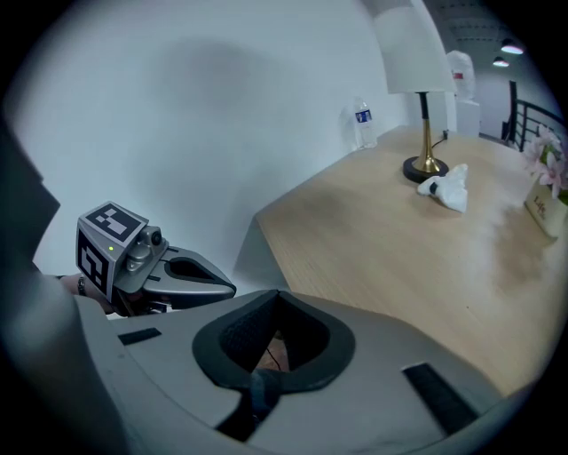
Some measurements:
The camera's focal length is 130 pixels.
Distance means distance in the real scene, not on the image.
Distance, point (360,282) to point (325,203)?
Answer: Estimated: 23.2 centimetres.
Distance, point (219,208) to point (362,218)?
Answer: Estimated: 43.8 centimetres.
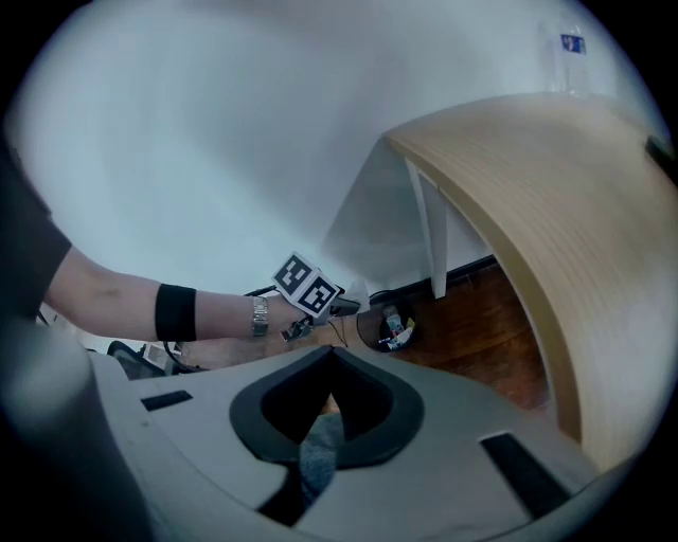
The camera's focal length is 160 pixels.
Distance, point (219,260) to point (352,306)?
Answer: Estimated: 52.8 centimetres.
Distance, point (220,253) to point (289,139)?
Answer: Estimated: 45.1 centimetres.
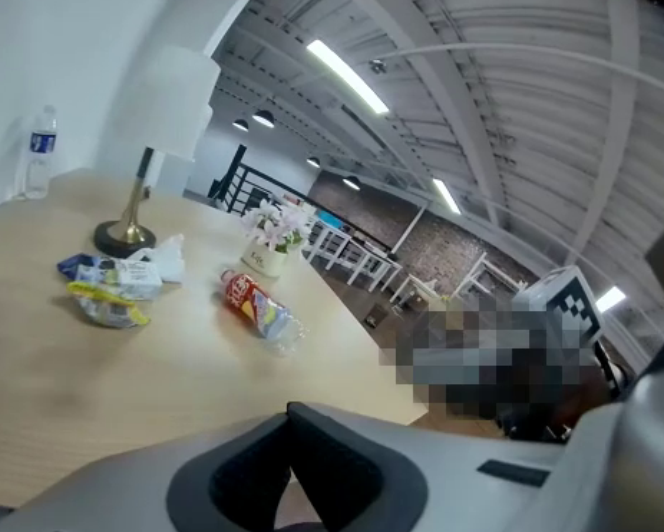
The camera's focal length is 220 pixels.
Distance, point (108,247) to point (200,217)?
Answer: Estimated: 44.3 centimetres.
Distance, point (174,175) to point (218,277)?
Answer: Estimated: 157.0 centimetres.
